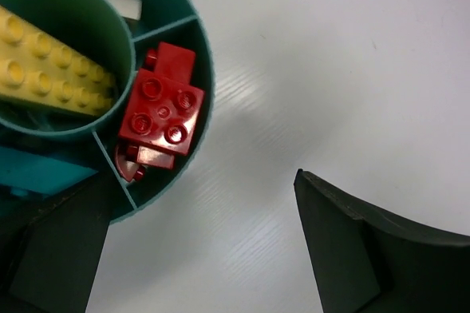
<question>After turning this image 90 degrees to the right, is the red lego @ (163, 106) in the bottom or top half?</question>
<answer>top</answer>
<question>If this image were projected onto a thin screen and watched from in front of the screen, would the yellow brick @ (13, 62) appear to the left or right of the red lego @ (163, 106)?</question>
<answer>left</answer>
